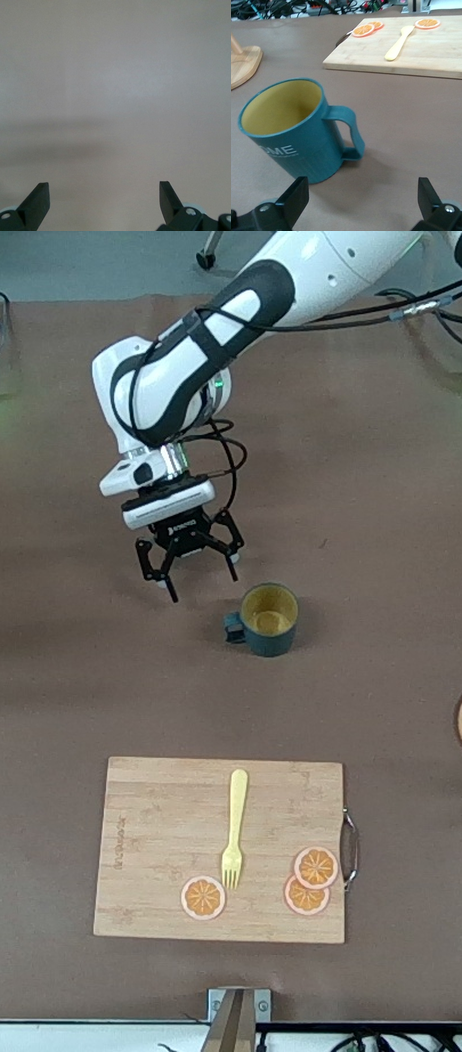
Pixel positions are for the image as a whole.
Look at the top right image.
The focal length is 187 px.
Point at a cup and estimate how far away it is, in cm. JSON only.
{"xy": [291, 130], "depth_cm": 15.2}
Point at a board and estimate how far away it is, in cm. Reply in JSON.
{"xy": [426, 43], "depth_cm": 37.8}
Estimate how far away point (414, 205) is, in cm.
18.7
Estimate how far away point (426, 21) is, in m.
0.446
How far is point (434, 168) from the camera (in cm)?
21.1
